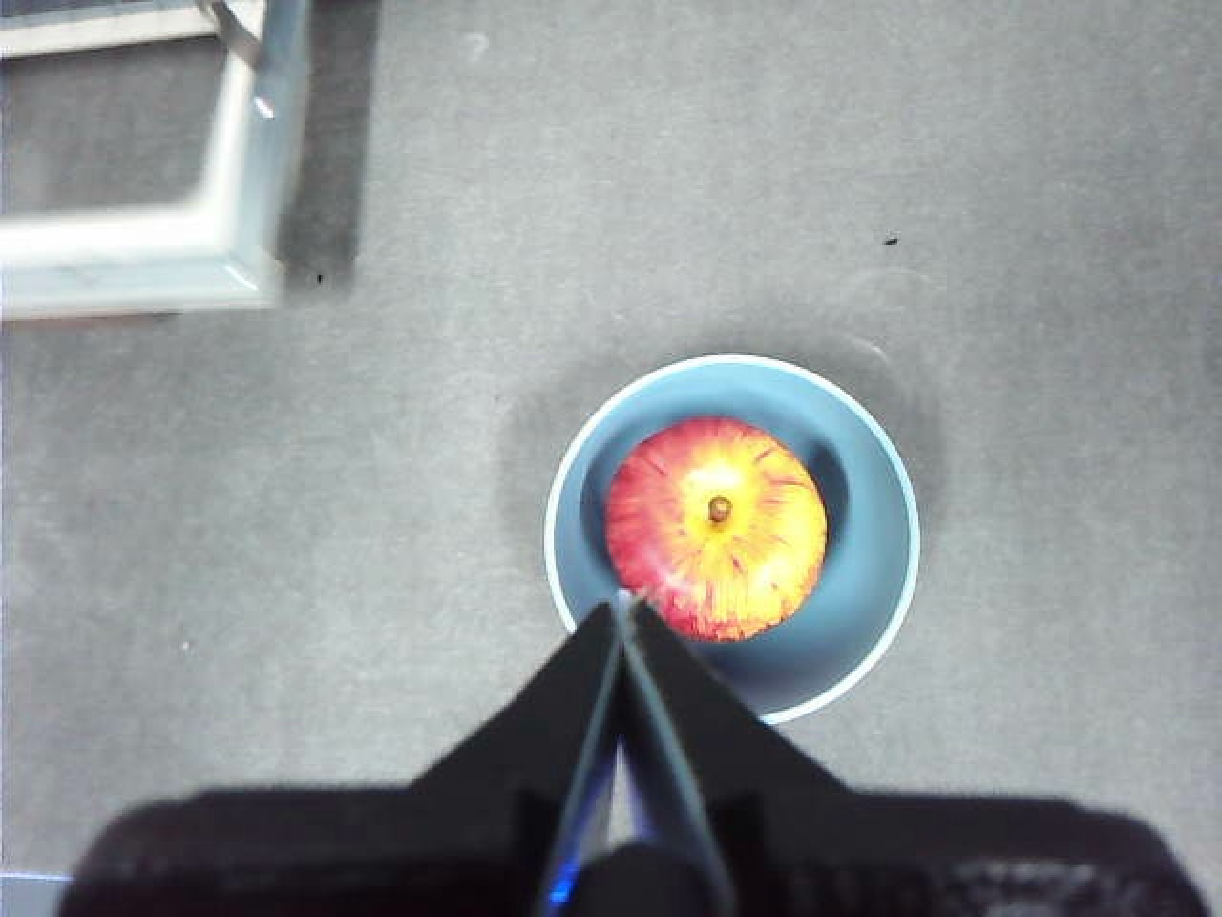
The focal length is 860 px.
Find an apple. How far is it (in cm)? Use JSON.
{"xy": [715, 511], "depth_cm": 27.2}
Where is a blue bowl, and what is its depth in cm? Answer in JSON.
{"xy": [791, 669], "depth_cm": 28.6}
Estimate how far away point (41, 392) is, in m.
0.41
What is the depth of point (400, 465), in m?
0.37
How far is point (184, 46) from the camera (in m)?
0.44
